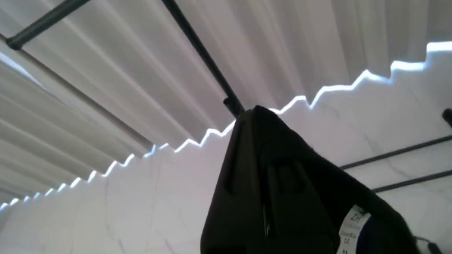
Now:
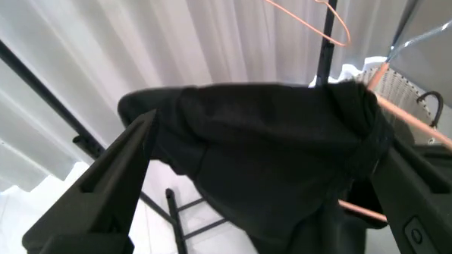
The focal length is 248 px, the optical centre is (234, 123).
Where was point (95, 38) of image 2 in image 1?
[228, 11]
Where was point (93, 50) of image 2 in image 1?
[226, 24]
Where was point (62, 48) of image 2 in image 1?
[202, 25]
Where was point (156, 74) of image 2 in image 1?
[281, 43]
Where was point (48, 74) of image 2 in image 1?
[191, 50]
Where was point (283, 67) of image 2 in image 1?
[436, 22]
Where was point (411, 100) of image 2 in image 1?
out of view
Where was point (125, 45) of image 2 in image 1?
[254, 15]
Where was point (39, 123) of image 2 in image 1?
[182, 95]
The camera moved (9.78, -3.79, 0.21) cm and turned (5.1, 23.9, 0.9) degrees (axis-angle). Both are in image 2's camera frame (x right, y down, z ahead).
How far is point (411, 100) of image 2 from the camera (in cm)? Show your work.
In image 1: out of view, so can't triangulate
Estimated depth ≈ 93.2 cm
